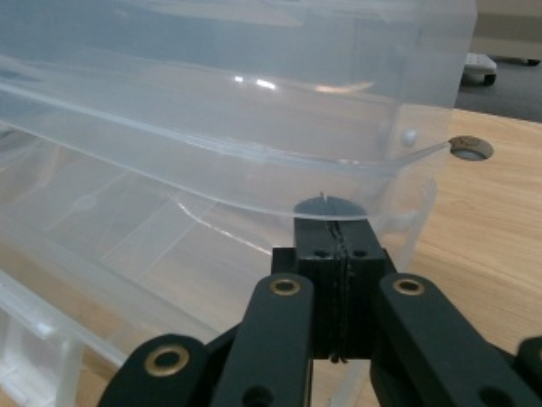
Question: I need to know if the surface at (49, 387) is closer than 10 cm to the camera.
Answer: No.

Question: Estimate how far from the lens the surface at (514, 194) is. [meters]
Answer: Approximately 0.34 m.

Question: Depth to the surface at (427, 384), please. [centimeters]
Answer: Depth: 5 cm.

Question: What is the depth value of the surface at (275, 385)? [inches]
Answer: It's about 2 in away.

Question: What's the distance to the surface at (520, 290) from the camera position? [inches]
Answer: I'd say 10 in.

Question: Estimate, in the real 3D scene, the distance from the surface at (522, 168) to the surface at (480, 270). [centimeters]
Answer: ~15 cm

